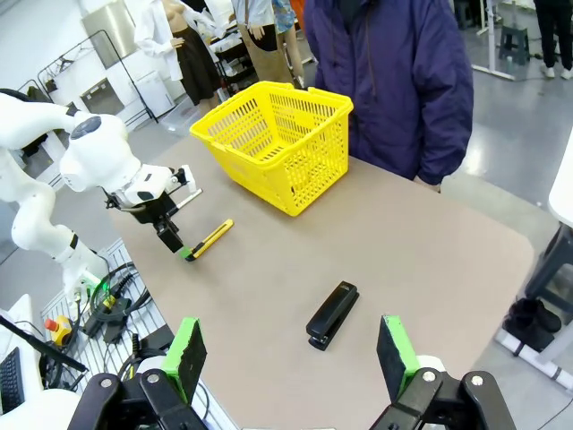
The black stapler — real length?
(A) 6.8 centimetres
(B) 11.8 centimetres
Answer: B
